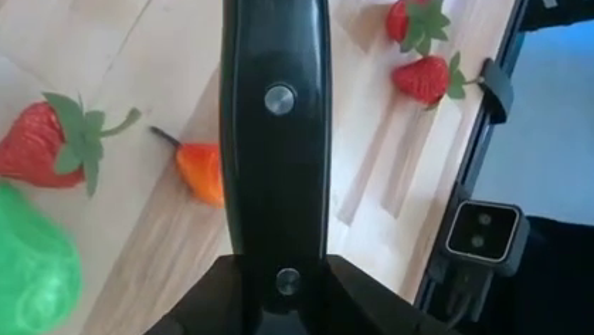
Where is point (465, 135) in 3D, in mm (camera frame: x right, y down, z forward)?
(137, -25, 397)

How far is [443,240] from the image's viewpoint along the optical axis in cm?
36.5

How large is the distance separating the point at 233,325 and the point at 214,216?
156 millimetres

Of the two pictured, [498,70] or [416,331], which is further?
[498,70]

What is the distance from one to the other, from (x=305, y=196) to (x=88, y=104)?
127 millimetres

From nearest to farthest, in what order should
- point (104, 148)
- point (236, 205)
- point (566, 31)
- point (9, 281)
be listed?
point (236, 205) → point (9, 281) → point (104, 148) → point (566, 31)

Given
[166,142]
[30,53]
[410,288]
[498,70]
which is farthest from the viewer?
[498,70]

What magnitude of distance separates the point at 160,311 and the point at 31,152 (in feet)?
0.325

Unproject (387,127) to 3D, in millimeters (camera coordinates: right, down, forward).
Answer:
(61, -27, 324)

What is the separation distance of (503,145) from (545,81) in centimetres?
55.5

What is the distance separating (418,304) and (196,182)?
0.233 meters

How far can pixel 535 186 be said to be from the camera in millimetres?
2565

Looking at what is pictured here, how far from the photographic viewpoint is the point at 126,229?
196mm

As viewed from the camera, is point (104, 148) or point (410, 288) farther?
point (410, 288)

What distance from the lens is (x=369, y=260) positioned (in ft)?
1.041

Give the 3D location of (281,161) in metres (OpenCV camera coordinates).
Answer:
(-0.003, -0.001, 0.094)

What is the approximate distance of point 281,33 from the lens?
0.091 meters

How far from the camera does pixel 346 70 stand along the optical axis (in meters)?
0.293

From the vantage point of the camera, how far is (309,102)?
0.093 meters

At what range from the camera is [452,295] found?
0.354m

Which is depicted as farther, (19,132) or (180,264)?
(180,264)

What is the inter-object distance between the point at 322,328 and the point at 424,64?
253mm

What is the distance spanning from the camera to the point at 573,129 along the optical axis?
2894mm
